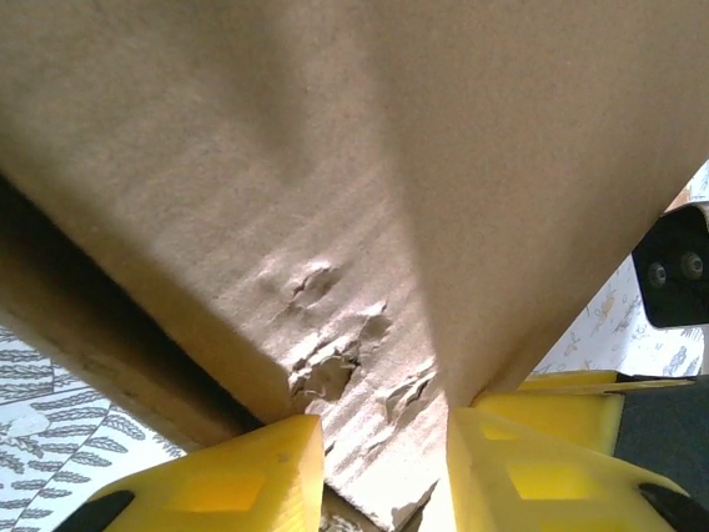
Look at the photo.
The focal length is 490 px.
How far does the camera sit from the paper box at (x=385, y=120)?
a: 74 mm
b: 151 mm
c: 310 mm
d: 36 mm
a
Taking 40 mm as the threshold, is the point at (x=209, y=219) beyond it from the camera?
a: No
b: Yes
b
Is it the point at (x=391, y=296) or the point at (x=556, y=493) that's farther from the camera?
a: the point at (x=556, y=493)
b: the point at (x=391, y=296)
b
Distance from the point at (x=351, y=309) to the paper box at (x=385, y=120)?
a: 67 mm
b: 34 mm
b
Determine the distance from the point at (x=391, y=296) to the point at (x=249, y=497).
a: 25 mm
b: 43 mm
b
